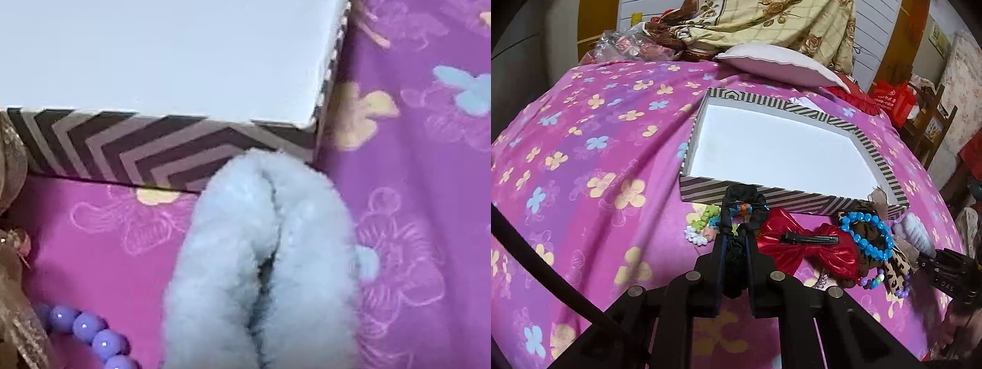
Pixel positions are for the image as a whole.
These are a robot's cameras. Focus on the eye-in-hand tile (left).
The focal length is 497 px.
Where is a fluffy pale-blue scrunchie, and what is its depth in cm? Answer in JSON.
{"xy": [268, 320], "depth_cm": 9.4}
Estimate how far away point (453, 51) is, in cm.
21.5
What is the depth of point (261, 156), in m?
0.12
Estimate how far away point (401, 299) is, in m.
0.14
